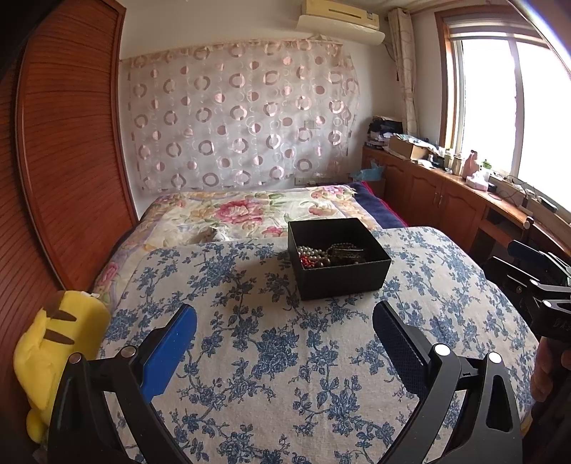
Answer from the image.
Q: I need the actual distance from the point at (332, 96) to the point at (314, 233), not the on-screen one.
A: 6.6 feet
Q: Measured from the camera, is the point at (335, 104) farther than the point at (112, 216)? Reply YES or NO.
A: YES
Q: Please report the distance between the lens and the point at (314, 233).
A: 1.2 feet
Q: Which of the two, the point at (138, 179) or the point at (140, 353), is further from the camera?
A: the point at (138, 179)
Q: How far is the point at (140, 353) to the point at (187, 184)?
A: 7.3 feet
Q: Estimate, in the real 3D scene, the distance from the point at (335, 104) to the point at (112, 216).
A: 6.8 feet
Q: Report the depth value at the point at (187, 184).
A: 6.5 feet
